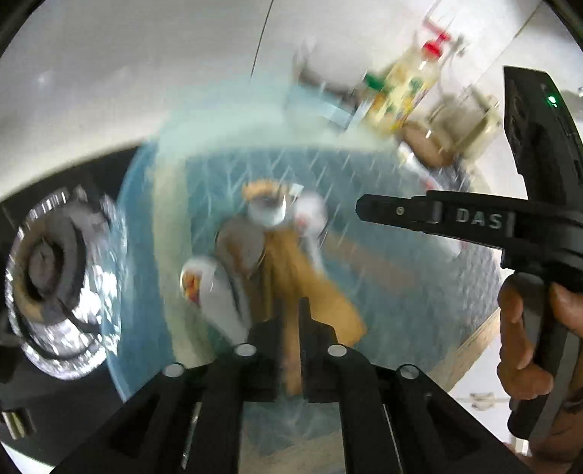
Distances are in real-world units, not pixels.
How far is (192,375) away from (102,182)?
10.73 inches

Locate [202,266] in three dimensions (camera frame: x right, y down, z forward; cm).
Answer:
(-7.6, 2.5, 19.0)

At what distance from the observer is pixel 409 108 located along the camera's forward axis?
1.116 feet

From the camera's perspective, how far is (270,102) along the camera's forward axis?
0.348m

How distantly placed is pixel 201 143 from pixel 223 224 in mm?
144

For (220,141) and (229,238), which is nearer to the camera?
(229,238)

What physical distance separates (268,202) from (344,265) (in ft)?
0.363

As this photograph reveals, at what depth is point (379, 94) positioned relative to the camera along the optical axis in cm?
33.9

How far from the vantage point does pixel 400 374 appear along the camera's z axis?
0.061 m

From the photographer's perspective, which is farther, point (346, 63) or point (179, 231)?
point (346, 63)

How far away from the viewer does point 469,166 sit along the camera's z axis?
1.461 feet

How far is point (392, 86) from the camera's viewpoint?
1.040 ft

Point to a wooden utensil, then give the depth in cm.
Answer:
[293,292], 20.8 cm

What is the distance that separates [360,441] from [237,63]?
40.5 cm

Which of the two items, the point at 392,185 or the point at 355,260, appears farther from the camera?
the point at 392,185

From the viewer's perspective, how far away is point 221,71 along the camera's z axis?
280 mm

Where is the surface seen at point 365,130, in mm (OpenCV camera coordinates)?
(144, -211, 411)

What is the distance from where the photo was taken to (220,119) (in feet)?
1.018
